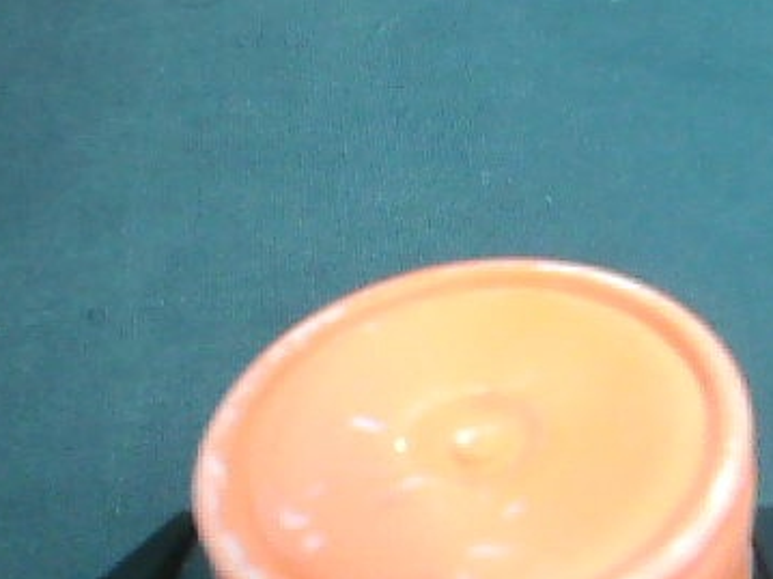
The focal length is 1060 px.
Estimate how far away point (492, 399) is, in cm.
8.8
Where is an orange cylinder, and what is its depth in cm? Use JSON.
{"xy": [474, 489], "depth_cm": 8.1}
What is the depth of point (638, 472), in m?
0.08
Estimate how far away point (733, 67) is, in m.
0.64
